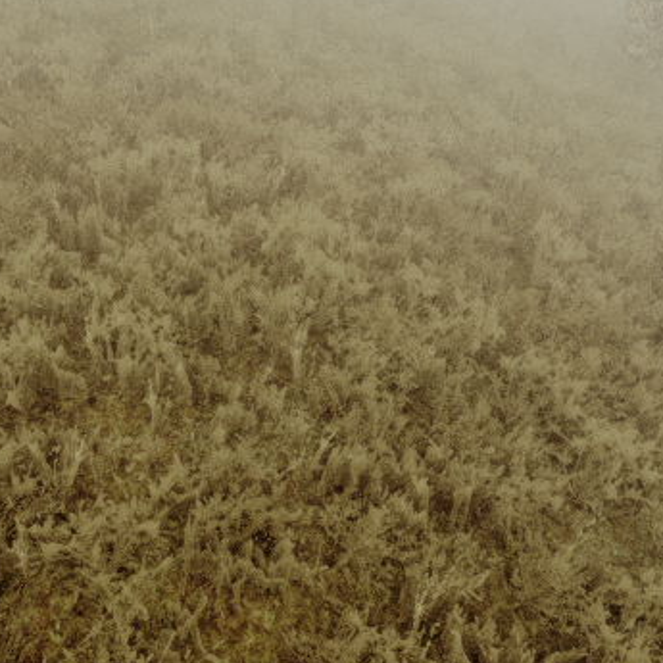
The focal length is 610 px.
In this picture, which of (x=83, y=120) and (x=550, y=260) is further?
(x=550, y=260)

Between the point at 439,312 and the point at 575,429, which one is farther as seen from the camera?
the point at 439,312

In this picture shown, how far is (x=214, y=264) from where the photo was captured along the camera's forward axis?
4958mm

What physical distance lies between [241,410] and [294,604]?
1.10 m

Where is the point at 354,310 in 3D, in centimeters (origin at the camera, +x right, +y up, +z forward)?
(16, 19, 463)

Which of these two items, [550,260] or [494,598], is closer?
[494,598]

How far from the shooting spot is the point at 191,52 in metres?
7.03

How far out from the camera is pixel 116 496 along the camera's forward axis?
11.9ft

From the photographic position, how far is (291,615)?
3448 millimetres

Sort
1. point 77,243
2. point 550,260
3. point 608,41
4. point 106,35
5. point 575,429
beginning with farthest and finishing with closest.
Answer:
point 608,41 > point 106,35 > point 550,260 > point 77,243 > point 575,429

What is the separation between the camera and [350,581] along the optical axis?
359cm

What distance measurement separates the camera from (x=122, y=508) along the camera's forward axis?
286 cm

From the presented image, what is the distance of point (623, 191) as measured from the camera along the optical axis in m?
7.35

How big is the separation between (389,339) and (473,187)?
3184 mm

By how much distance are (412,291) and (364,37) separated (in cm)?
652

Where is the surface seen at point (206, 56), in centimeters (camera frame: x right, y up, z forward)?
(-165, 364, 755)

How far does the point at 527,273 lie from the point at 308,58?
15.7 ft

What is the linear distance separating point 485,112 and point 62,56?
5215mm

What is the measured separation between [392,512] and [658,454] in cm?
202

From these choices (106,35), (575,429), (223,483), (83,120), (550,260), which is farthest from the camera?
(106,35)

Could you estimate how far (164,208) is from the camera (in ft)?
17.0

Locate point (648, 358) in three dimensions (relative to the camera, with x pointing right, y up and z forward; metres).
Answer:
(2.47, -0.16, 5.04)

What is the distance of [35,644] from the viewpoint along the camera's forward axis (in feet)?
10.1
